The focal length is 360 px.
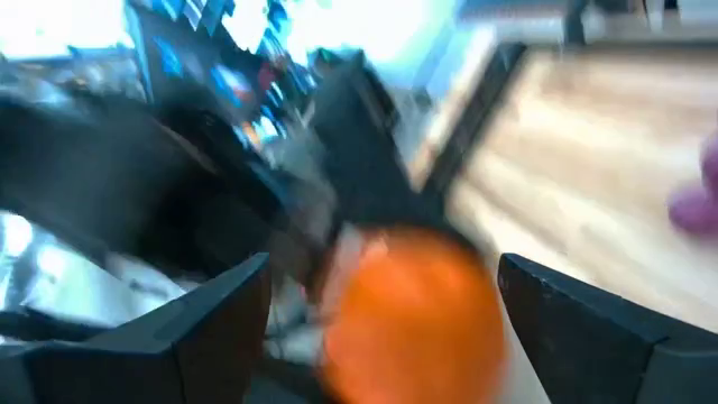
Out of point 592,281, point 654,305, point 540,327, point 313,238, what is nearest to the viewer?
point 540,327

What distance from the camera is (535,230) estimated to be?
48.2cm

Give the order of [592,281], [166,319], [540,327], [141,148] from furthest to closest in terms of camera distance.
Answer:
[592,281], [141,148], [540,327], [166,319]

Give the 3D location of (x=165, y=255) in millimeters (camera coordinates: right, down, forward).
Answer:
(-71, 19, 136)

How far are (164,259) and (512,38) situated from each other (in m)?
0.677

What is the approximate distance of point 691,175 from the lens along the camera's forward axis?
34.9 centimetres

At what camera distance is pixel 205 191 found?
0.474 feet

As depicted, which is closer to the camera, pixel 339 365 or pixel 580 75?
pixel 339 365

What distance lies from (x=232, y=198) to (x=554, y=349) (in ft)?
0.410

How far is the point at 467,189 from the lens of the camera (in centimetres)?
62.3

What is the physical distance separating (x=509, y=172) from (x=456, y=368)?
19.67 inches

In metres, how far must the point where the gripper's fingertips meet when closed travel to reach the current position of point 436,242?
0.028

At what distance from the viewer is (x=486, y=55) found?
68.4 centimetres

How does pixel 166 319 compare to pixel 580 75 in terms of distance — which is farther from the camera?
pixel 580 75

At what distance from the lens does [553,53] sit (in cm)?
55.3

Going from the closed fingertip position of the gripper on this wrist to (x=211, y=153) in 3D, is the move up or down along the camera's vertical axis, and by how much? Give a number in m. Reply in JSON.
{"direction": "up", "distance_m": 0.038}

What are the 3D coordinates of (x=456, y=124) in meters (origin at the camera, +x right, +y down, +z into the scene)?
(0.195, -0.155, 0.697)

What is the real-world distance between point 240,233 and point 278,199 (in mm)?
22

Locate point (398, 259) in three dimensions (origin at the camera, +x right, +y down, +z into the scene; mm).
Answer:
(15, 19, 126)

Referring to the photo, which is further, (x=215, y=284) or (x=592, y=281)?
(x=592, y=281)

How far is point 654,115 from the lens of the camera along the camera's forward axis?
0.397 m

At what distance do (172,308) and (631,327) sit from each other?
0.275 feet

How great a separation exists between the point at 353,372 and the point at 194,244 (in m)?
0.080

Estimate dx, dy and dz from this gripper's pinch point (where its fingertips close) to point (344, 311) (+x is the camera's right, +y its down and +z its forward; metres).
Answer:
(-0.014, 0.020, 0.021)

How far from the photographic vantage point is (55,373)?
37 millimetres

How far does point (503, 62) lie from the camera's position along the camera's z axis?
635 millimetres

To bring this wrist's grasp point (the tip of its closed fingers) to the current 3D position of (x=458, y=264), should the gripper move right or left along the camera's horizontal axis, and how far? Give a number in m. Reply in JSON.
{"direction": "right", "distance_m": 0.024}
